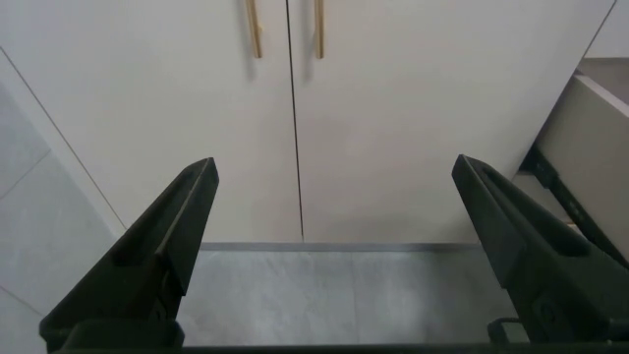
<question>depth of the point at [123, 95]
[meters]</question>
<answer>0.461 m</answer>
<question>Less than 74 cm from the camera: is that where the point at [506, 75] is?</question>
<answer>yes</answer>
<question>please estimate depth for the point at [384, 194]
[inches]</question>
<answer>23.4 in</answer>
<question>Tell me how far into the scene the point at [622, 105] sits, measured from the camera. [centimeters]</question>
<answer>40.2 cm</answer>
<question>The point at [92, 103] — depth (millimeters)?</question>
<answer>472 mm</answer>
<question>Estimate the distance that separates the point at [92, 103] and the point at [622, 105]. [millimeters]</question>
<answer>724 mm</answer>
